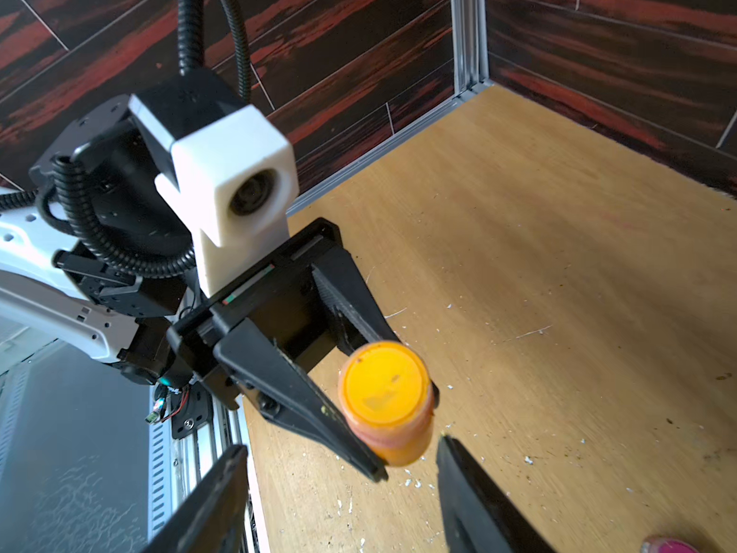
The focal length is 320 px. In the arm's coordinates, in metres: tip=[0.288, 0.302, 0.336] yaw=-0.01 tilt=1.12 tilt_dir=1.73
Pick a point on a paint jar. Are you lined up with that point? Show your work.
Paint jar: at (390, 438)
Where the gripper would land, going straight down: (369, 474)
Error right in the picture ~ 0.014 m
Error up in the picture ~ 0.008 m
Picture right, in the arm's axes = (cos(yaw), sin(yaw)) = (cos(-0.01), sin(-0.01)) = (1.000, -0.010)
Picture up, in the arm's axes = (-sin(yaw), cos(yaw)) = (0.010, 1.000)
Move = error right * picture right + error up * picture up = 0.014 * (1.000, -0.010) + 0.008 * (0.010, 1.000) = (0.014, 0.008) m
Goal = tip + move = (0.288, 0.302) + (0.014, 0.008) = (0.302, 0.310) m
Length of the move = sqrt(0.014**2 + 0.008**2) = 0.016 m
Lined up (within 0.02 m)? 0.016 < 0.02, so yes
